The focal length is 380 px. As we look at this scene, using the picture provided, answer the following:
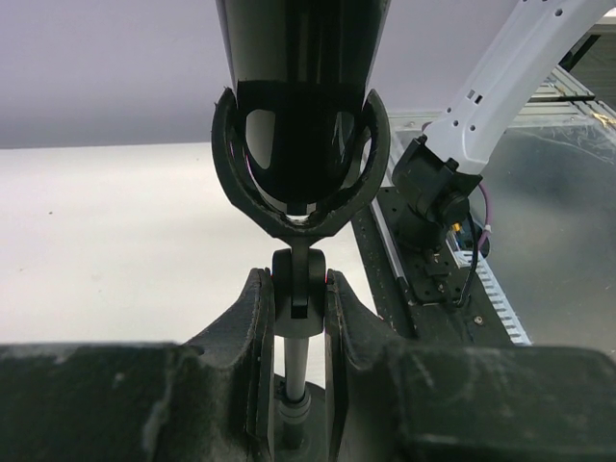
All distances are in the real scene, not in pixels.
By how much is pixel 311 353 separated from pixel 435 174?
0.232m

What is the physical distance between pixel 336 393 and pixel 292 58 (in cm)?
7.7

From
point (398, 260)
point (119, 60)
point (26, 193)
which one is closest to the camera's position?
point (398, 260)

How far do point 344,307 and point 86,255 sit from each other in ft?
1.518

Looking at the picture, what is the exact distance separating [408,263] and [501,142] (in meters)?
0.366

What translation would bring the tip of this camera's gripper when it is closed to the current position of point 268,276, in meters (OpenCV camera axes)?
(-0.011, -0.003, -0.016)

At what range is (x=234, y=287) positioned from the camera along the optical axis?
452 mm

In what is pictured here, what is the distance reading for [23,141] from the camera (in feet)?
2.151

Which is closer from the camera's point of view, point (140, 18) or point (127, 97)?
point (140, 18)

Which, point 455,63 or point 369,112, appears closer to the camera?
point 369,112

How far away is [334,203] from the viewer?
0.117 m

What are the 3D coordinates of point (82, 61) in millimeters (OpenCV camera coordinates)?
(-348, -264, 574)

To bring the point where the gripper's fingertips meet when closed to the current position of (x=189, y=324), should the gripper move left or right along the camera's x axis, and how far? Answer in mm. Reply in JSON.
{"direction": "left", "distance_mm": 129}

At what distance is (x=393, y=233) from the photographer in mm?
511

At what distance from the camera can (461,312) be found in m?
0.447

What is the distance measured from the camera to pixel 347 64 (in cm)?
9.2

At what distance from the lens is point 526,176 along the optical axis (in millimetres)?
627

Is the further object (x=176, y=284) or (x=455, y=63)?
(x=455, y=63)

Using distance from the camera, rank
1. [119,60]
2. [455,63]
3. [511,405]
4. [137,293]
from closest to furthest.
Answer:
[511,405] → [137,293] → [119,60] → [455,63]

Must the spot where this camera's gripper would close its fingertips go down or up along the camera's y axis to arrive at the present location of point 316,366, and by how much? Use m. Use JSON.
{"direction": "down", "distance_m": 0.122}

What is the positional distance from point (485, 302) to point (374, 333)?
1.403 feet

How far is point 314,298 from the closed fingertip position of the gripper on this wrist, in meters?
0.020

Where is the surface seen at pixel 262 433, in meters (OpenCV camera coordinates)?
(-0.010, 0.043, 0.080)

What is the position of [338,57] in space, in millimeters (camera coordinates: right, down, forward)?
(7, -42, 89)

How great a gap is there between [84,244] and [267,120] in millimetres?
467

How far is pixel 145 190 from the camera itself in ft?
1.795

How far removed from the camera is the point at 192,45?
1.911 ft
